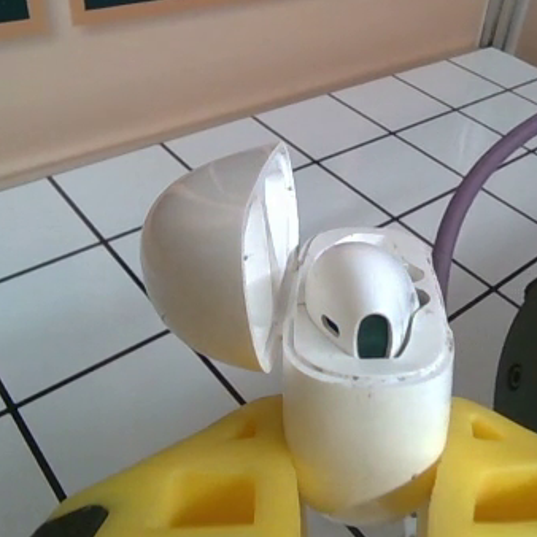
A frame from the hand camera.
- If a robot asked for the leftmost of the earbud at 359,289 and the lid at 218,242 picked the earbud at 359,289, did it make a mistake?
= yes
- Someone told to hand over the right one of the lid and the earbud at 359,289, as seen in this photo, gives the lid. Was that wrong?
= yes
